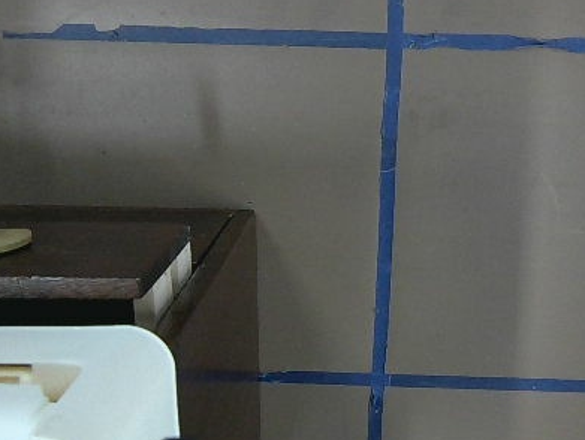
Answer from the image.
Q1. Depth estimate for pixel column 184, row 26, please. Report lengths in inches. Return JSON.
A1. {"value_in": 17.5}

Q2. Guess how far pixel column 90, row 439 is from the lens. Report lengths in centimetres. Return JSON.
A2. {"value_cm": 20.7}

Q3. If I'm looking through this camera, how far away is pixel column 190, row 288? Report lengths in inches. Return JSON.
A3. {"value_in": 12.9}

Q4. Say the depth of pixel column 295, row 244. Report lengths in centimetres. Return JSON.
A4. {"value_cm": 47.8}

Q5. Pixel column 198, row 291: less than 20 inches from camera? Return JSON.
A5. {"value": true}

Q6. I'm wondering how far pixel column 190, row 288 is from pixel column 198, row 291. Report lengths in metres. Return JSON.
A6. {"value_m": 0.005}

